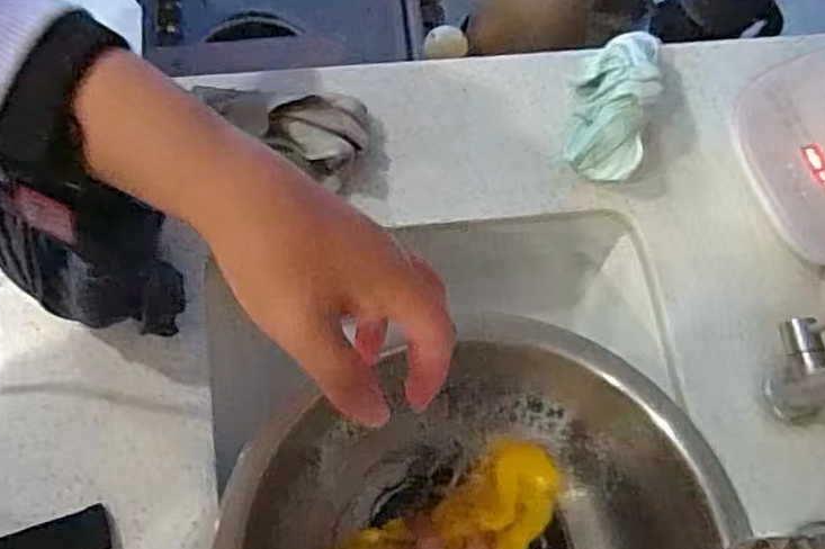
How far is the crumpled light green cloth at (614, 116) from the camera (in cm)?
56.0
